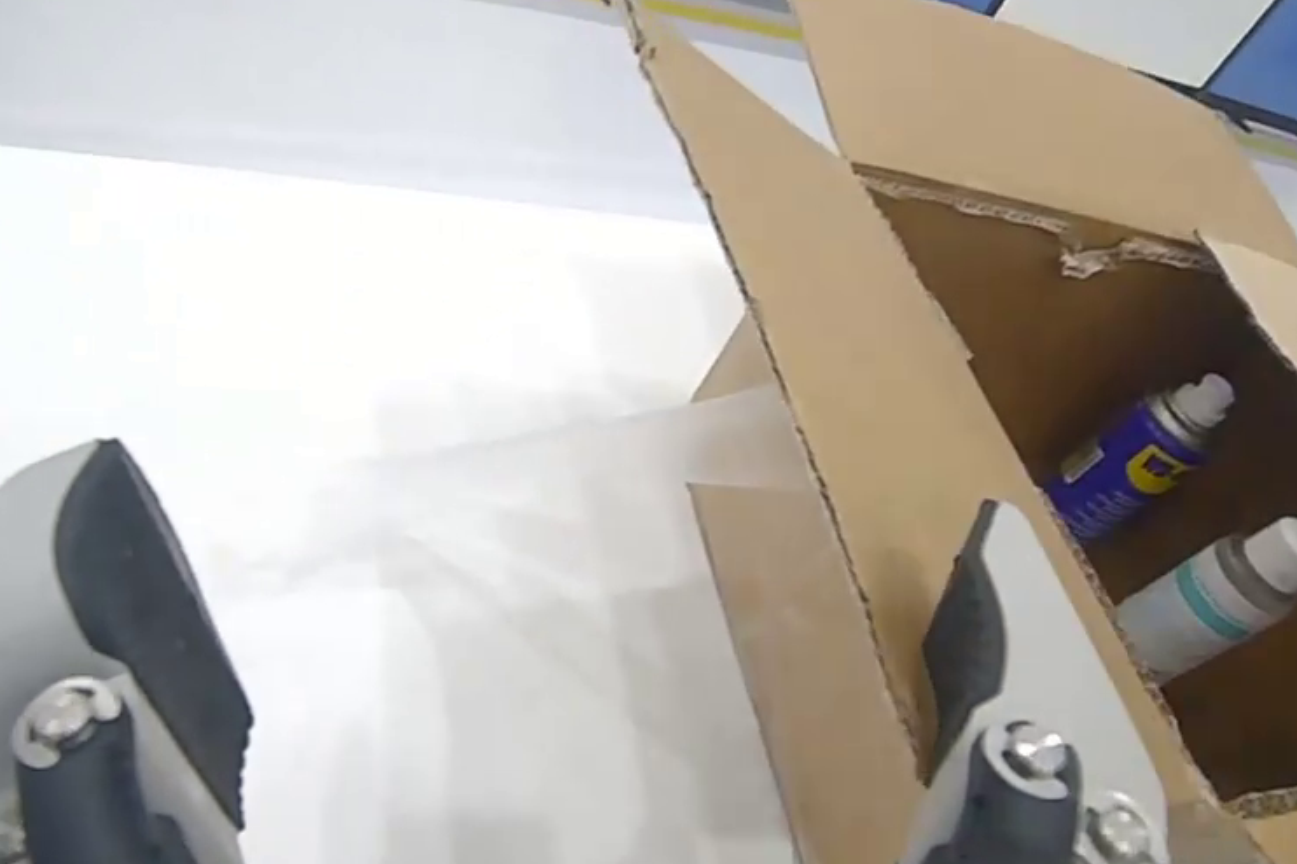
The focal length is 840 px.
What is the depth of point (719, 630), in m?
0.364
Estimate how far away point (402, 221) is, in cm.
46.4
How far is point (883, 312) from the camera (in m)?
0.233
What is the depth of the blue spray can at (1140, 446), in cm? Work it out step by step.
Real size: about 4.2 cm
Endpoints: (1119, 419), (1173, 487)
Size in the image = sqrt((1173 - 1119)^2 + (487 - 419)^2) = 87 px
Depth = focal length * real size / size in the image = 840 * 4.2 / 87 = 40.6 cm
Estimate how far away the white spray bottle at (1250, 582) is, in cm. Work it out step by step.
Real size: about 4.0 cm
Endpoints: (1224, 538), (1275, 623)
Size in the image = sqrt((1275 - 1224)^2 + (623 - 538)^2) = 99 px
Depth = focal length * real size / size in the image = 840 * 4.0 / 99 = 33.9 cm
